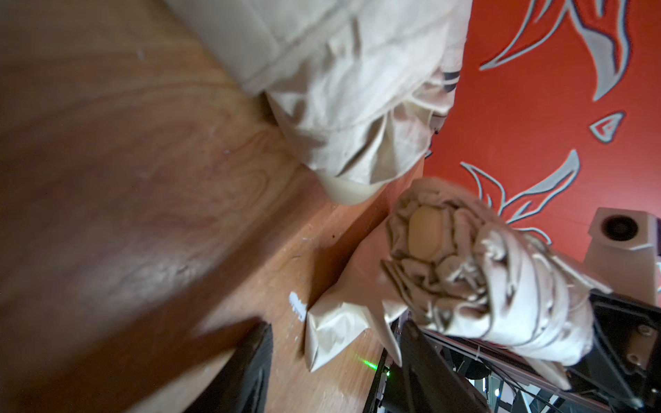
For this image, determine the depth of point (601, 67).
0.328 metres
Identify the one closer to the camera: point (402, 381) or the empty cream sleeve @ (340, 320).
The empty cream sleeve @ (340, 320)
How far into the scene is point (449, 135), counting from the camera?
0.466 metres
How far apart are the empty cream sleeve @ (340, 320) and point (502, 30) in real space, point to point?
0.477 metres
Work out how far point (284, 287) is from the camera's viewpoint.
0.105 metres
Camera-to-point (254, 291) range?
0.088 metres
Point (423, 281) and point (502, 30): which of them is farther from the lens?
Point (502, 30)
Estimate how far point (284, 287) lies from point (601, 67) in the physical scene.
0.522 metres
